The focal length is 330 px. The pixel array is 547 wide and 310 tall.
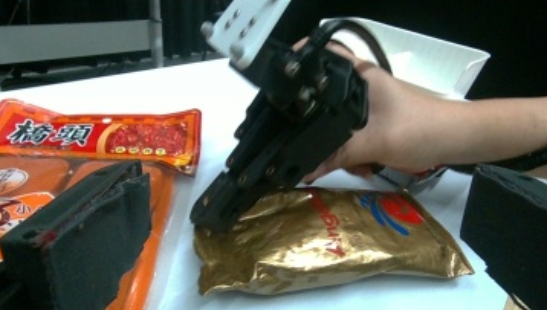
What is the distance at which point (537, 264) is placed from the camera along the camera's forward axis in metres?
0.062

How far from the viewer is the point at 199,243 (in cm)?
20.7

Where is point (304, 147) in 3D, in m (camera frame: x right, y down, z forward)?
(0.017, -0.004, 0.183)

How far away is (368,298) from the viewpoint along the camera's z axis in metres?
0.206

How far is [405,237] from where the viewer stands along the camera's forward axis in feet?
0.734

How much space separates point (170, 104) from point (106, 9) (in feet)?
5.819

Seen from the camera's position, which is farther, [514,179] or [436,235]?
[436,235]

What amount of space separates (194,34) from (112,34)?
0.945 m

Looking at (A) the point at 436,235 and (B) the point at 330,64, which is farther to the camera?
(A) the point at 436,235

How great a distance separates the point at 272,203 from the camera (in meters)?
0.231

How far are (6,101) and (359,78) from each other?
0.319 m

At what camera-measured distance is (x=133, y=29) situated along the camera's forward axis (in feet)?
5.656

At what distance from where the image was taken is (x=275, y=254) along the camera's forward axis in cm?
19.4

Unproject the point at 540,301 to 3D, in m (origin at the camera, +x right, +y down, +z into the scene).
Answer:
(0.050, 0.028, 0.062)

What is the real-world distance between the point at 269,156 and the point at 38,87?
0.354 metres

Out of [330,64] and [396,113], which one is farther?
[396,113]

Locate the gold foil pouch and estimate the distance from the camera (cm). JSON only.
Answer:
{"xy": [332, 238], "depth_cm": 20.8}

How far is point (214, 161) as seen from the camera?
313mm
